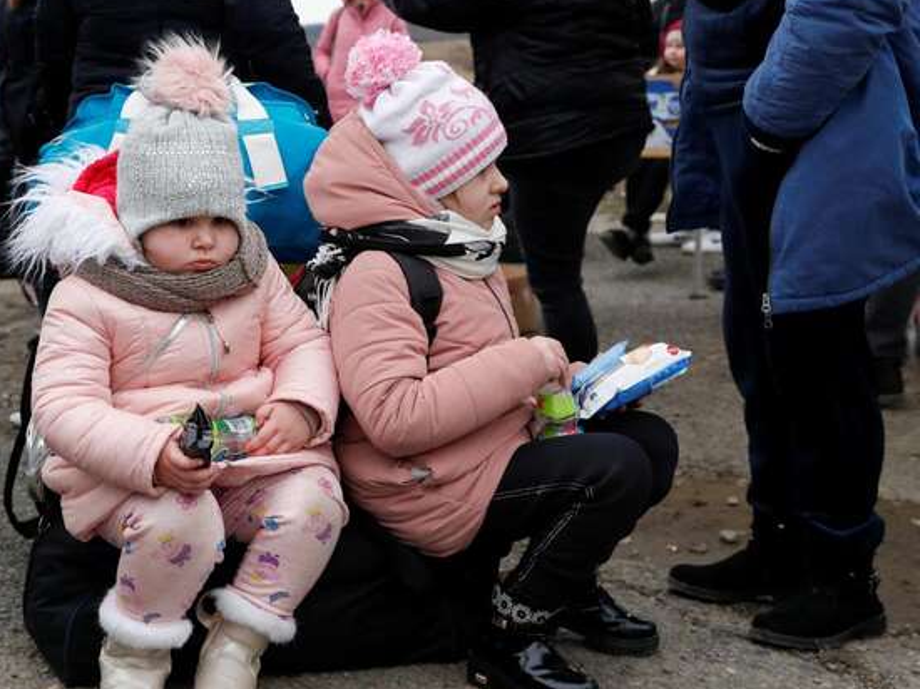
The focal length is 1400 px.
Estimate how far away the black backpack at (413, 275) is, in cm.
279.9
